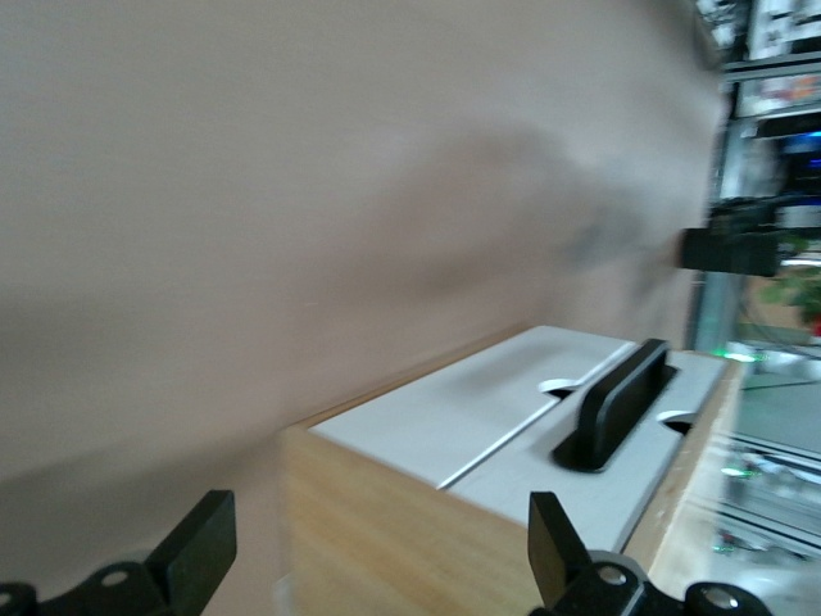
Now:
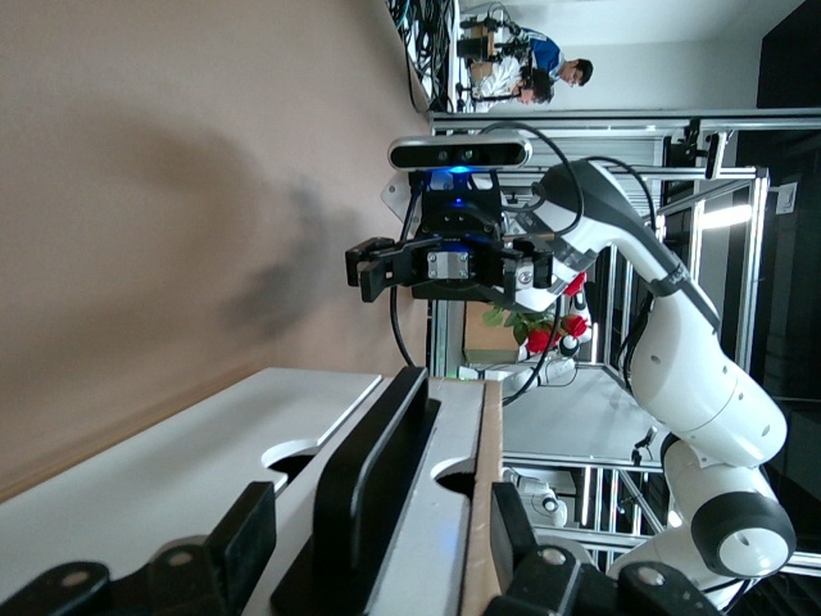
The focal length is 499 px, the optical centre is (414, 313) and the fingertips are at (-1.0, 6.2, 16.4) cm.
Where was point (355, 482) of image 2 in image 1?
[600, 406]
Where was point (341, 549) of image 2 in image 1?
[590, 438]
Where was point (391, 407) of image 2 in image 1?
[633, 365]
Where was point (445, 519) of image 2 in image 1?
[662, 443]
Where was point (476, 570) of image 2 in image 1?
[675, 471]
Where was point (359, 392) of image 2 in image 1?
[611, 352]
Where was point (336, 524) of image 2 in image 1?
[588, 425]
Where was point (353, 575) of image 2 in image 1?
[595, 454]
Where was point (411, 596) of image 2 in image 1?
[629, 472]
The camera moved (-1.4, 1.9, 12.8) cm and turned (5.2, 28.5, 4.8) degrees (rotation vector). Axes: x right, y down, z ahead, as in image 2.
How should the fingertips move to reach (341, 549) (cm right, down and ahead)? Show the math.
In image 1: (590, 438)
Lens distortion: small
Corrected for the turn = (590, 438) rotated by (-5.2, -28.5, -4.8) degrees = (347, 476)
Disparity in y = 476 - 549 = -73 px
Pixels from centre = 476 - 313 = 163 px
Depth = (focal length × move down - pixels from centre × move ahead) / disparity = (499 × 1.9 - 163 × 12.8) / (-73) = (948.1 - 2086.4) / (-73) = -1138.3 / (-73) = 15.6 cm
Right of the camera = (x - centre x) × depth / focal length = (341 - 414) × 15.6 / 499 = -2.3 cm
Down from the camera = (y - centre y) × depth / focal length = (549 - 313) × 15.6 / 499 = 7.4 cm
From the fingertips = (right, down, depth) - fingertips = (-2.3, 7.4, 15.6) - (-1.0, 6.2, 16.4) = (-1.3, 1.2, -0.8) cm
If I closed now, would that point be between the fingertips? maybe
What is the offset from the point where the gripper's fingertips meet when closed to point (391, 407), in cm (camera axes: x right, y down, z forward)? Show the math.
In image 1: (633, 365)
Lens distortion: small, but the point shifts too little to triangulate reliably
Depth by eye ≈ 20.5 cm
Right of the camera = (x - centre x) × depth / focal length = (391 - 414) × 20.5 / 499 = -0.9 cm
Down from the camera = (y - centre y) × depth / focal length = (407 - 313) × 20.5 / 499 = 3.9 cm
From the fingertips = (right, down, depth) - fingertips = (-0.9, 3.9, 20.5) - (-1.0, 6.2, 16.4) = (0.1, -2.3, 4.1) cm
If I closed now, would that point be between the fingertips? no
